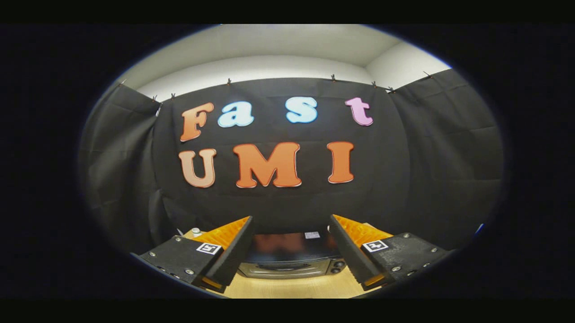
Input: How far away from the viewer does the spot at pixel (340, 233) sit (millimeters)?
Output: 110 mm
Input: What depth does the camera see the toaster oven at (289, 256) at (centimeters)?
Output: 41.0 cm
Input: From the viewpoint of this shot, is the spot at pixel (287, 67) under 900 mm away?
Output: no
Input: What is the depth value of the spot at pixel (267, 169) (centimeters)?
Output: 90.0 cm
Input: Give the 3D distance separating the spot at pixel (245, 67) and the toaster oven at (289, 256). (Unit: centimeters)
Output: 204.0 cm
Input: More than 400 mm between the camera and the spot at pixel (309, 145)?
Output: yes
